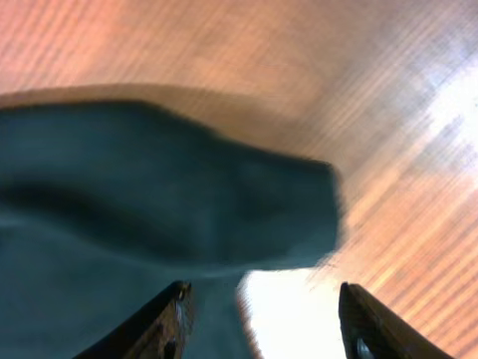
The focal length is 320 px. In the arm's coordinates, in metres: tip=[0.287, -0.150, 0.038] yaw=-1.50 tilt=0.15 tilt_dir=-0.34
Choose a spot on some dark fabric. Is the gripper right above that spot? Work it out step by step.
Dark fabric: at (113, 203)
Where the gripper would land: (259, 225)
Offset right in the picture ≈ -0.061 m
Offset up in the picture ≈ 0.011 m
Picture right, in the arm's axes = (cos(yaw), sin(yaw)) = (cos(-1.50), sin(-1.50)) = (0.071, -0.997)
Picture up, in the arm's axes = (-sin(yaw), cos(yaw)) = (0.997, 0.071)
Move = offset right * picture right + offset up * picture up = -0.061 * (0.071, -0.997) + 0.011 * (0.997, 0.071) = (0.007, 0.062) m
Target = tip + move = (0.287, -0.150) + (0.007, 0.062) = (0.294, -0.088) m
Distance to move = sqrt(0.007^2 + 0.062^2) = 0.062 m
Lined up (within 0.02 m)? 0.062 >= 0.02, so no
